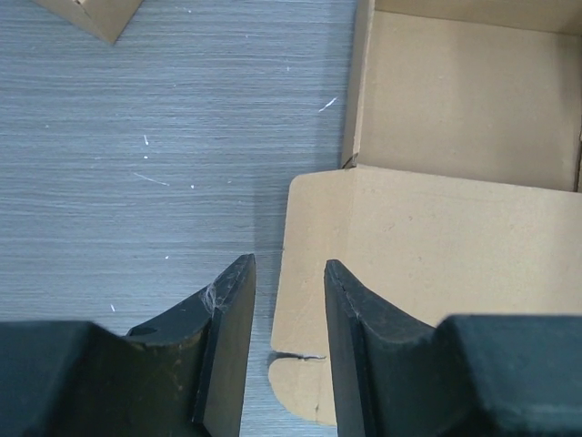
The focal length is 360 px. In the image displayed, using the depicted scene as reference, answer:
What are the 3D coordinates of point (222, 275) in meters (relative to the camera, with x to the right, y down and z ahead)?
(-0.023, 0.018, 0.118)

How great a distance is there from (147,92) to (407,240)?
291 mm

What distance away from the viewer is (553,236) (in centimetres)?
30.3

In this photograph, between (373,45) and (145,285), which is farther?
(373,45)

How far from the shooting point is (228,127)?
14.09 inches

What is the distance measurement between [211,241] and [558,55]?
1.355ft

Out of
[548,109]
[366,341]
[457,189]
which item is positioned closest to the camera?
[366,341]

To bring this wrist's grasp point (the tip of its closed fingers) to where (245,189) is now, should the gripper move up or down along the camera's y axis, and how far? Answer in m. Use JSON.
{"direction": "up", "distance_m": 0.047}

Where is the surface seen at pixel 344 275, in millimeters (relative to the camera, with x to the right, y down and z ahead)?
(17, 18, 117)

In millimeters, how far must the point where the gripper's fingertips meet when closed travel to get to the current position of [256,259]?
199

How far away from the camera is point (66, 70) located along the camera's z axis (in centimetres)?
35.9

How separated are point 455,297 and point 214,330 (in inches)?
11.08

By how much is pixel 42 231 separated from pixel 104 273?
0.243 feet

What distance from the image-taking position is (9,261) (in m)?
0.34

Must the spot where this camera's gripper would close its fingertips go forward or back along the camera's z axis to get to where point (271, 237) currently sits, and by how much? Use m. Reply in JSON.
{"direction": "forward", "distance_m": 0.198}

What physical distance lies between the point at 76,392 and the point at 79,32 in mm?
438

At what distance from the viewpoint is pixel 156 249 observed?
343mm

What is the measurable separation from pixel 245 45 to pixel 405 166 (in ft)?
0.68

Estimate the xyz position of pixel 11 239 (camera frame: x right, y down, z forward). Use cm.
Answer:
(-27.1, 1.9, 34.0)

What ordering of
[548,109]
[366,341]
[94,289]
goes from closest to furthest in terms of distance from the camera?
1. [366,341]
2. [94,289]
3. [548,109]

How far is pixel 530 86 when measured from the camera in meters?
0.37

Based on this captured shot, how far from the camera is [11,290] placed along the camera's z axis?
33.5cm

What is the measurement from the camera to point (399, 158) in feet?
1.18

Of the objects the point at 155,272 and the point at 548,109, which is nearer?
the point at 155,272

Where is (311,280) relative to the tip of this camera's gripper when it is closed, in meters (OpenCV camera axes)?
(0.019, 0.034, 0.151)

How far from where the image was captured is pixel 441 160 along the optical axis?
0.36 m

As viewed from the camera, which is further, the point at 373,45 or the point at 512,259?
the point at 373,45
